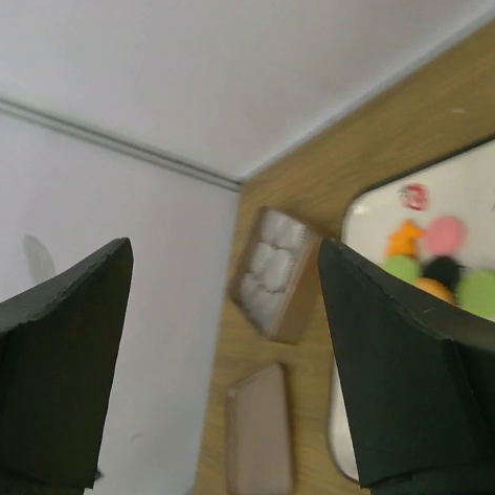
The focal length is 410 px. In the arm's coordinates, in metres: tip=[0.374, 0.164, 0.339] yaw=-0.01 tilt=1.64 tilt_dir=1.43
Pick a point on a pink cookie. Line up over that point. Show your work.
Pink cookie: at (445, 233)
Where the gripper would land: (220, 292)
Error right in the image: about -0.048 m, after correcting for the viewing angle (in raw pixels, the point is right of the landing spot)
Error up in the image: about 0.249 m
Image right, in the arm's axes = (cos(yaw), sin(yaw)) = (cos(-0.01), sin(-0.01)) = (1.000, -0.010)
Image up, in the arm's axes = (-sin(yaw), cos(yaw)) = (0.010, 1.000)
Move = error right * image right + error up * image up = -0.048 * (1.000, -0.010) + 0.249 * (0.010, 1.000) = (-0.046, 0.249) m
New position = tip + move = (0.374, 0.164) + (-0.046, 0.249) = (0.328, 0.413) m
Length of the move = sqrt((-0.046)^2 + 0.249^2) = 0.253 m
Lined up already (within 0.02 m)? 0.253 >= 0.02, so no
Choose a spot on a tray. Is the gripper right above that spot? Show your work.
Tray: at (459, 183)
Where the gripper would land: (220, 292)
Error right in the image: about -0.005 m, after correcting for the viewing angle (in raw pixels, the point is right of the landing spot)
Error up in the image: about 0.292 m
Image right, in the arm's axes = (cos(yaw), sin(yaw)) = (cos(-0.01), sin(-0.01)) = (1.000, -0.010)
Image up, in the arm's axes = (-sin(yaw), cos(yaw)) = (0.010, 1.000)
Move = error right * image right + error up * image up = -0.005 * (1.000, -0.010) + 0.292 * (0.010, 1.000) = (-0.002, 0.292) m
New position = tip + move = (0.374, 0.164) + (-0.002, 0.292) = (0.372, 0.456) m
Length of the move = sqrt((-0.002)^2 + 0.292^2) = 0.292 m
Lined up (within 0.02 m)? 0.292 >= 0.02, so no
